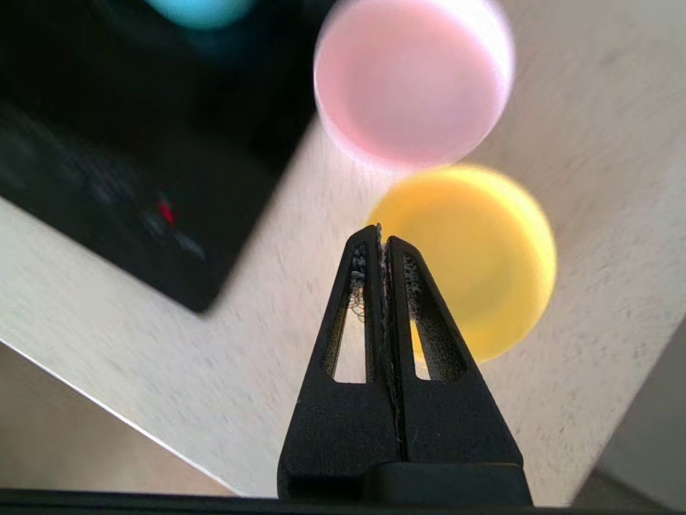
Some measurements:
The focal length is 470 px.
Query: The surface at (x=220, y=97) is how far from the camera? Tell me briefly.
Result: 339 mm, roughly.
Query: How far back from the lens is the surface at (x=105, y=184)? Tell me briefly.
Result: About 346 mm from the camera.
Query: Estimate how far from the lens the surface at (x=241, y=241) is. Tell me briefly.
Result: It's about 338 mm away.
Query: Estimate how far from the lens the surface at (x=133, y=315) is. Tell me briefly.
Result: Close to 351 mm.
